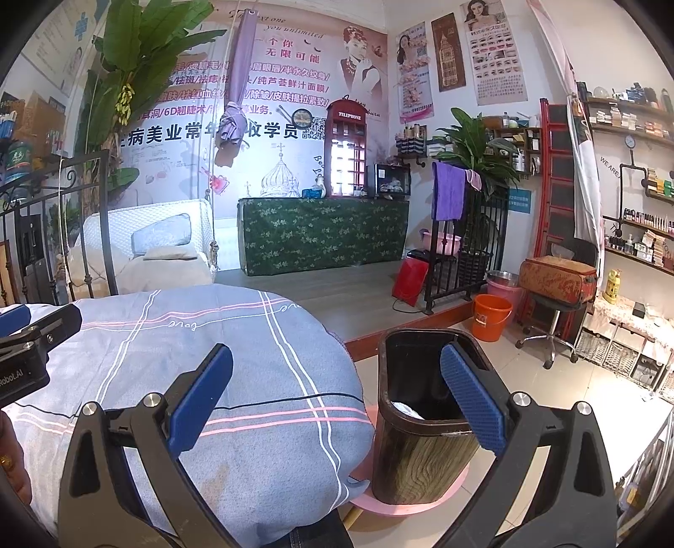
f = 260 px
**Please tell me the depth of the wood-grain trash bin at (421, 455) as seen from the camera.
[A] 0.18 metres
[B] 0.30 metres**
[B] 0.30 metres

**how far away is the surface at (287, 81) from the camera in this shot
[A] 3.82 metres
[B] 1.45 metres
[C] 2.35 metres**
[C] 2.35 metres

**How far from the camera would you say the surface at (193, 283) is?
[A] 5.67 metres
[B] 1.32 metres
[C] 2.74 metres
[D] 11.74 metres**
[B] 1.32 metres

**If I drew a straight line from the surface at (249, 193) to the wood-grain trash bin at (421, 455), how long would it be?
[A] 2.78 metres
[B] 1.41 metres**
[A] 2.78 metres

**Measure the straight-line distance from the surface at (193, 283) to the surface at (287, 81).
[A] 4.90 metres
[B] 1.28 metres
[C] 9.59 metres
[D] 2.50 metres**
[D] 2.50 metres

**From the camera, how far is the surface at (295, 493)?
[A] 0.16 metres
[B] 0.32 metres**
[A] 0.16 metres

